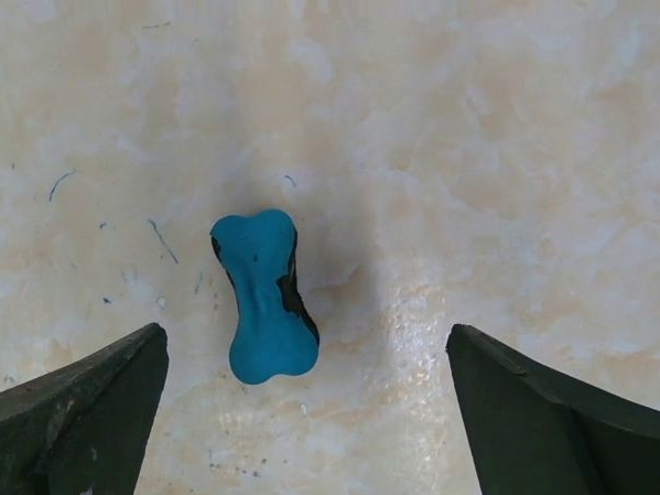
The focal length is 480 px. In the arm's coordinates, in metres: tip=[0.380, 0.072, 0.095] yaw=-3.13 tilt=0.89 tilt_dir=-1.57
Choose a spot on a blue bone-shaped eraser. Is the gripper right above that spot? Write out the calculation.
Blue bone-shaped eraser: pixel (277, 339)
Spot straight below the gripper: (312, 316)
Gap right in the image ≈ -0.014 m
Gap up in the image ≈ -0.009 m
Image right, in the arm's axes = (cos(yaw), sin(yaw)) = (cos(-3.13), sin(-3.13)) = (-1.000, -0.012)
Image up, in the arm's axes = (-sin(yaw), cos(yaw)) = (0.012, -1.000)
Move = gap right × image right + gap up × image up = -0.014 × (-1.000, -0.012) + (-0.009) × (0.012, -1.000) = (0.014, 0.009) m
Goal = tip + move = (0.380, 0.072) + (0.014, 0.009) = (0.394, 0.081) m
Distance to move = √(0.014² + 0.009²) = 0.017 m
Lined up (within 0.02 m)? 0.017 < 0.02, so yes
